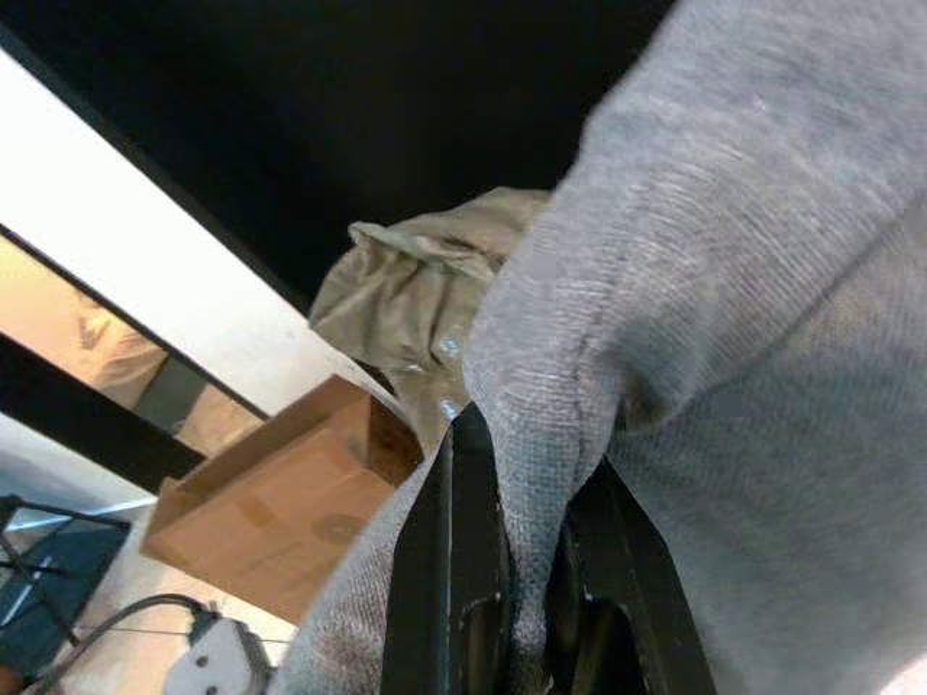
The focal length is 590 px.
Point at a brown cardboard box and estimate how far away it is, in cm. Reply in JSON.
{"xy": [262, 521], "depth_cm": 99.9}
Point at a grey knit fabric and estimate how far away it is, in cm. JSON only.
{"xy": [716, 281], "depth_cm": 7.2}
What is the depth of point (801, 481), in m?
0.105
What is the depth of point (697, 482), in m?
0.101
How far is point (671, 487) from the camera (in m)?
0.100
